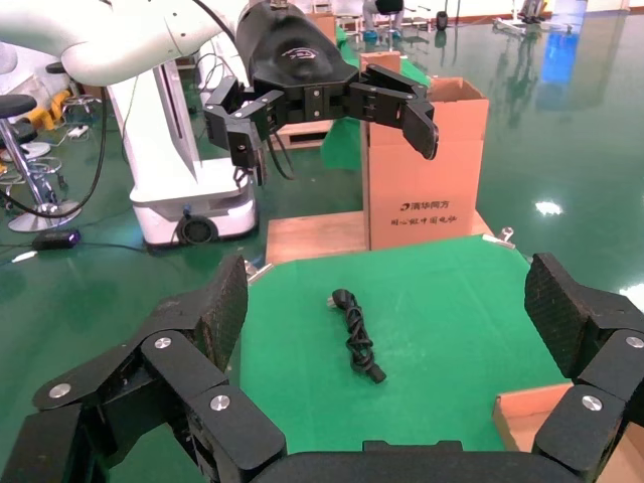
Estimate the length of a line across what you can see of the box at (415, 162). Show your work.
True size ≈ 40.6 cm
Edges: (365, 165), (480, 160)
Apparent size = sqrt((480 - 365)^2 + (165 - 160)^2) = 115 px
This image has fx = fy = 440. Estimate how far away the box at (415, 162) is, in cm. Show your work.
Distance = focal length * true size / apparent size = 440 * 40.6 / 115 = 155.3 cm
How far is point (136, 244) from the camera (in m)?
2.35
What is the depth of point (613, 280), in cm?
179.9
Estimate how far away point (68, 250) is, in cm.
233.3
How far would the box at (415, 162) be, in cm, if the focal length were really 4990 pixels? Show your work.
Distance = focal length * true size / apparent size = 4990 * 40.6 / 115 = 1761.7 cm
